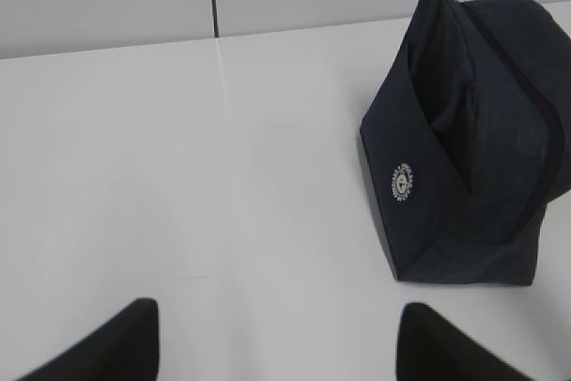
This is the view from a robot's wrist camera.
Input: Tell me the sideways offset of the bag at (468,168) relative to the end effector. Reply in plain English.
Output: Probably 13.6cm to the right.
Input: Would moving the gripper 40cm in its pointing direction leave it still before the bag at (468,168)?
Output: no
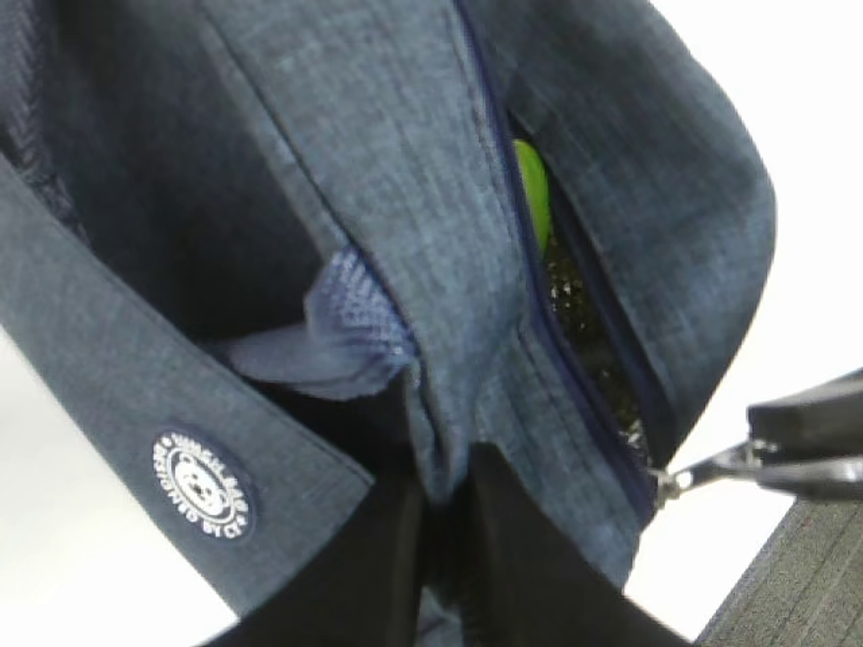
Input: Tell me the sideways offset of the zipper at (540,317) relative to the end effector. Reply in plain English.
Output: Probably 1.7cm to the right.
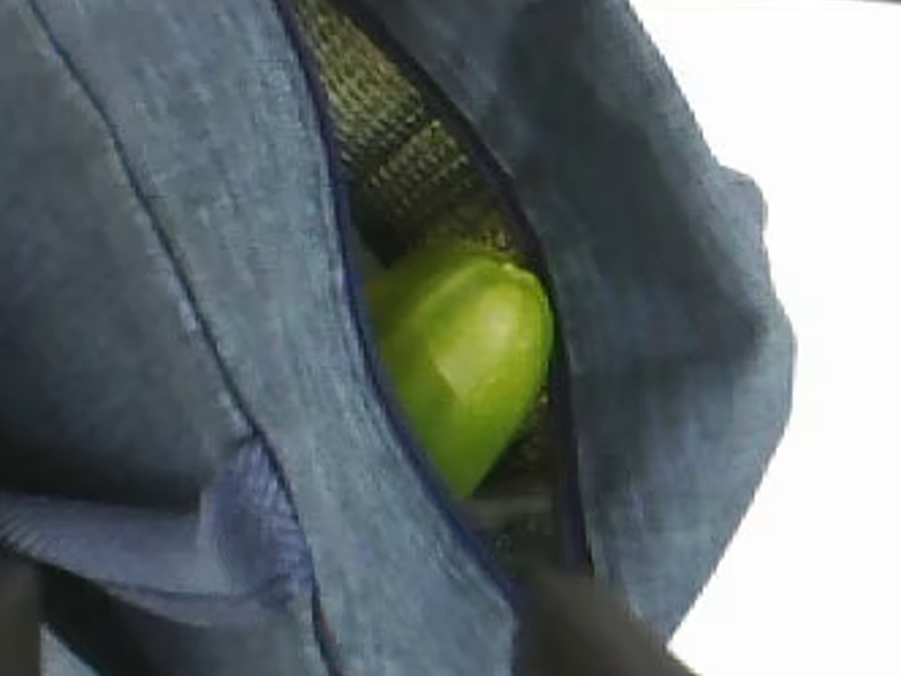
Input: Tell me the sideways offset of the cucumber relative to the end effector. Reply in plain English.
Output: Probably 3.2cm to the right.
